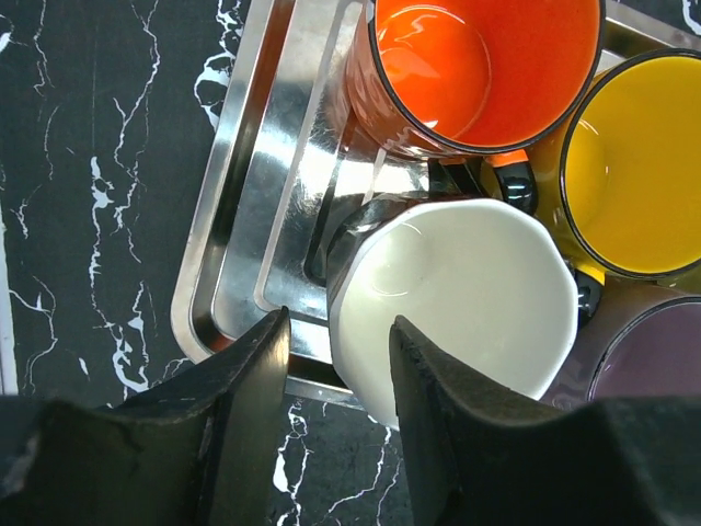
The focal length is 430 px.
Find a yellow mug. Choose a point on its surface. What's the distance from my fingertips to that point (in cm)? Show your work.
Where the fingertips would meet: at (337, 320), depth: about 14.9 cm
Yellow mug: at (647, 166), depth: about 21.0 cm
Forward = object depth - fingertip depth = 21.0 - 14.9 = 6.1 cm
Right of the fingertips: about 15.3 cm
Down from the fingertips: about -6.8 cm
Distance = sqrt(forward^2 + right^2 + down^2) = sqrt(6.1^2 + 15.3^2 + (-6.8)^2) = 17.8 cm
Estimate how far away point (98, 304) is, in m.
0.235
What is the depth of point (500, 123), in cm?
19.6
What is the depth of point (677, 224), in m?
0.191
